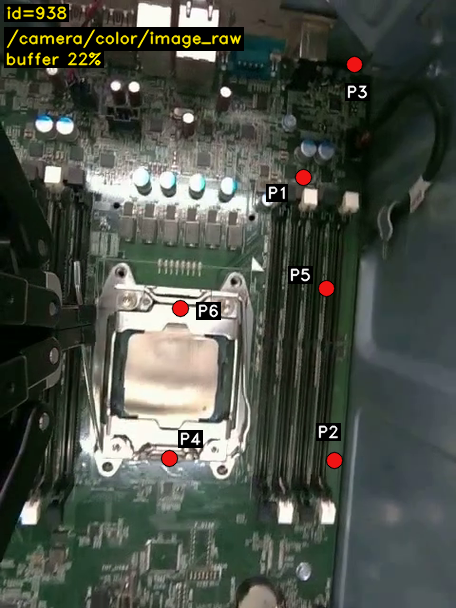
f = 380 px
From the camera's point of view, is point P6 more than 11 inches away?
No

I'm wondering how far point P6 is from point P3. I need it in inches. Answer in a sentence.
Between point P3 and point P6, the distance is 6.0 inches.

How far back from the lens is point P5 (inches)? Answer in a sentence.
From the viewpoint of this photo, point P5 is 7.5 inches away.

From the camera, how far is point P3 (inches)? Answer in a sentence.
The z-distance from the camera to point P3 is 7.4 inches.

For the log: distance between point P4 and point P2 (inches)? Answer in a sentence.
Taking depth into account, point P4 and point P2 are 3.3 inches apart.

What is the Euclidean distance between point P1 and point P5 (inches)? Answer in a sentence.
A straight line from point P1 to point P5 would be 2.2 inches long.

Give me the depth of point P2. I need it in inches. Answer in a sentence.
From where the picture was taken, point P2 is about 7.5 inches away.

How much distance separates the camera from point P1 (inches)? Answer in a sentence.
Measured from the camera, point P1 is 7.4 inches away.

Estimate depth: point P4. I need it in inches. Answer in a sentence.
Looking through the camera, point P4 is about 7.1 inches away.

